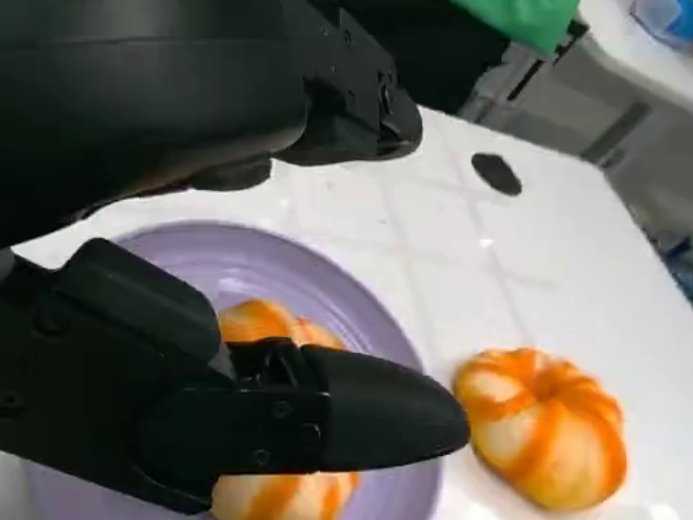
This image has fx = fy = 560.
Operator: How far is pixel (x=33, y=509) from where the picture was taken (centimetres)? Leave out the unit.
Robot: 20
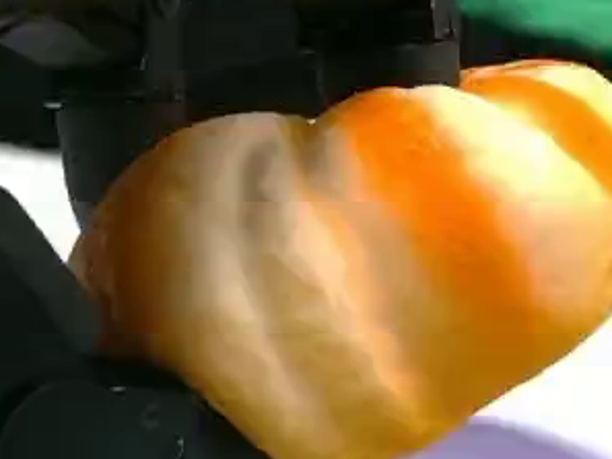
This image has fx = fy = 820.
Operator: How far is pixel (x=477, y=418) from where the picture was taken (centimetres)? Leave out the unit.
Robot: 29
